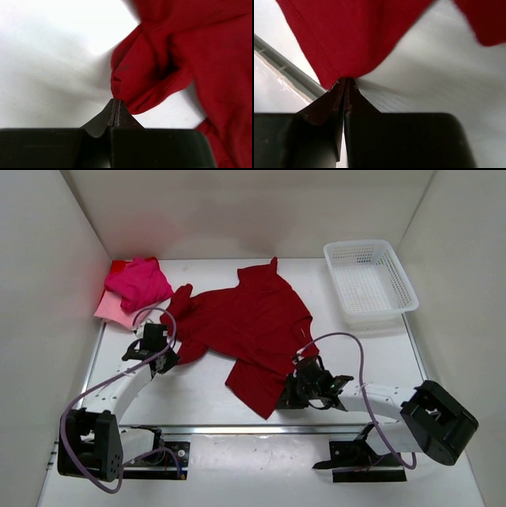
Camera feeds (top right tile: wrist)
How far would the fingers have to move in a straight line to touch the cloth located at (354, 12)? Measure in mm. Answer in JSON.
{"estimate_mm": 60}

